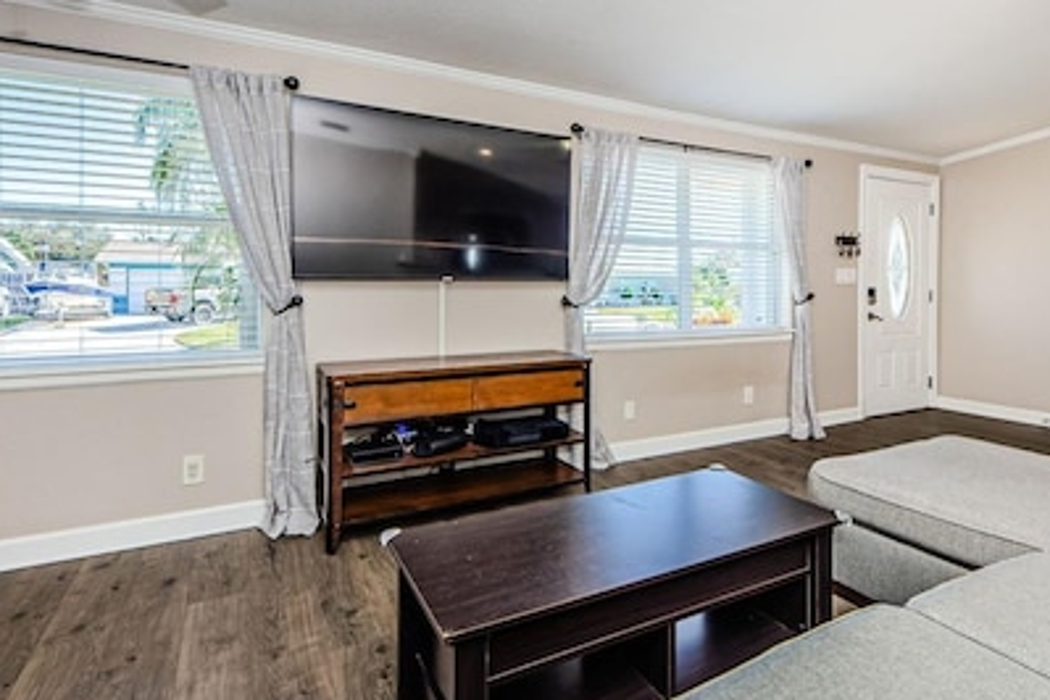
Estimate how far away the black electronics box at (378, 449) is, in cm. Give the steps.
Edge pixels: (345, 452), (401, 443)
Real size ≈ 26.0 cm
Size in the image = √((401 − 345)² + (452 − 443)²) = 57 px
Focal length ≈ 600 px
Distance = focal length × real size ÷ size in the image = 600 × 26.0 ÷ 57 = 273.7 cm
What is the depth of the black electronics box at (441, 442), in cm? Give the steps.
Edge pixels: (412, 446), (469, 433)
Real size ≈ 28.2 cm
Size in the image = √((469 − 412)² + (446 − 433)²) = 58 px
Distance = focal length × real size ÷ size in the image = 600 × 28.2 ÷ 58 = 291.7 cm
